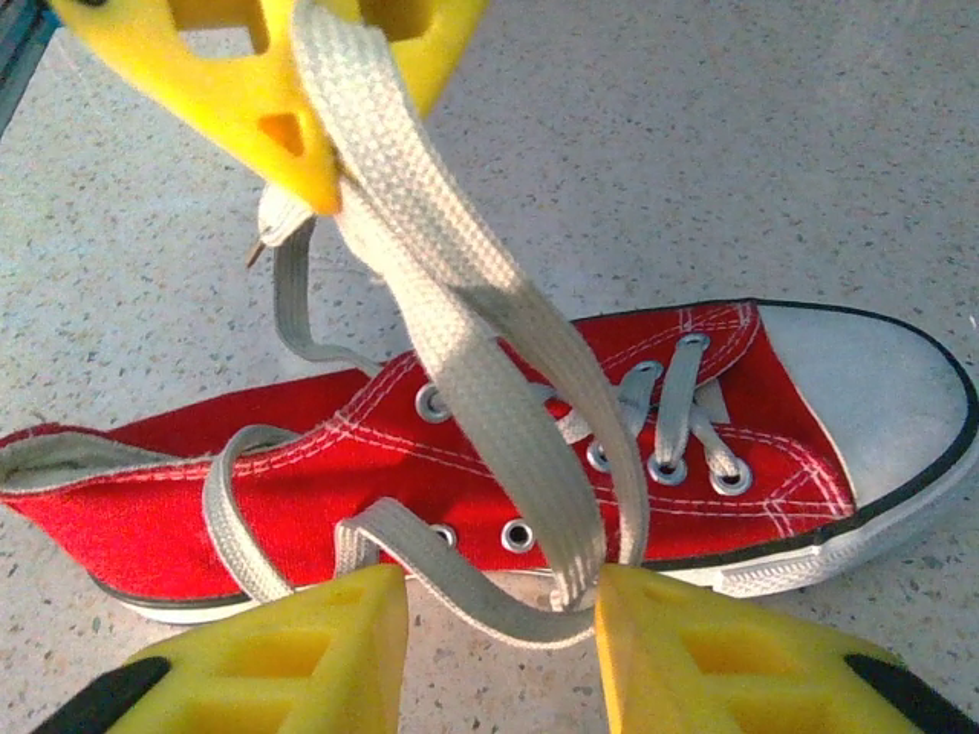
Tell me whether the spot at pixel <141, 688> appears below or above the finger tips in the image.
Below.
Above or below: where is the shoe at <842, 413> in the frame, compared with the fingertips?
Above.
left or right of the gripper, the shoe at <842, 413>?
Right.
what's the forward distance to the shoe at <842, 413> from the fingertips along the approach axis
6.2 cm.
